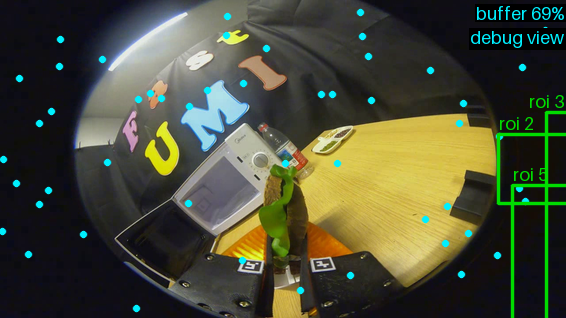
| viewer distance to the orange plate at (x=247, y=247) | 0.086 m |
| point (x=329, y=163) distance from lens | 0.408 m |
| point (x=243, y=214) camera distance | 0.453 m |
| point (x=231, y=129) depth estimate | 0.677 m |
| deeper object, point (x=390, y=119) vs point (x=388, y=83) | point (x=390, y=119) |
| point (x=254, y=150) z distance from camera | 0.382 m |
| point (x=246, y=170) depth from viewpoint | 0.388 m |
